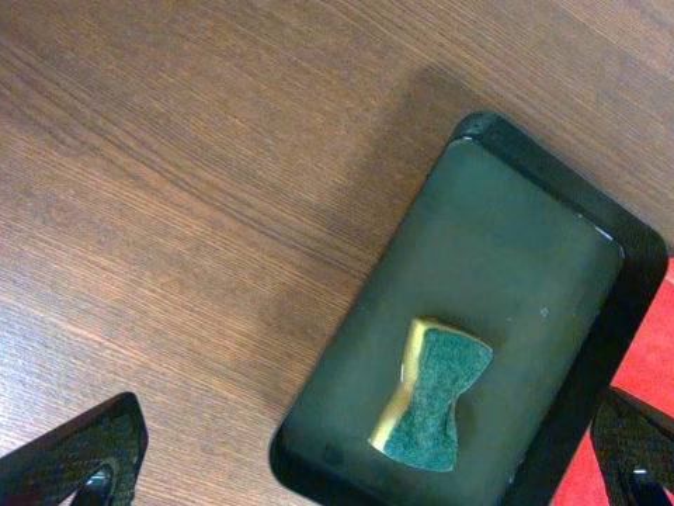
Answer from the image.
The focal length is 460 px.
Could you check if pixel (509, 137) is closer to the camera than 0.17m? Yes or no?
no
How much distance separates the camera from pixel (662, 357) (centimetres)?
34.7cm
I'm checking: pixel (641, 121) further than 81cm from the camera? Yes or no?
no
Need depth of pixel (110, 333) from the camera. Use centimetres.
29.6cm
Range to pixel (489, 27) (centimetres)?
33.9cm
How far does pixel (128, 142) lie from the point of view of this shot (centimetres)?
30.1cm
